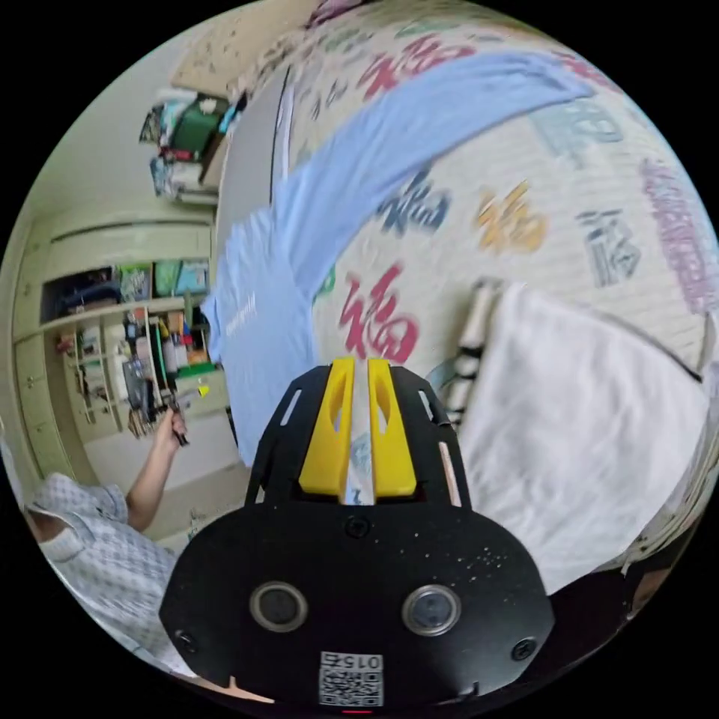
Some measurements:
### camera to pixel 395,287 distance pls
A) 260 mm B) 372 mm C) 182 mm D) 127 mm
A

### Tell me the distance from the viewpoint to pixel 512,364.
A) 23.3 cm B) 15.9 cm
B

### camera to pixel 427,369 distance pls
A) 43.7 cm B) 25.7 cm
B

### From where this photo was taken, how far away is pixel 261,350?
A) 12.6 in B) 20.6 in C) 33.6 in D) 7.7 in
B

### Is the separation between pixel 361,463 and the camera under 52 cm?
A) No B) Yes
B

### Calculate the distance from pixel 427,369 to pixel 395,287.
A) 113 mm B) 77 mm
A

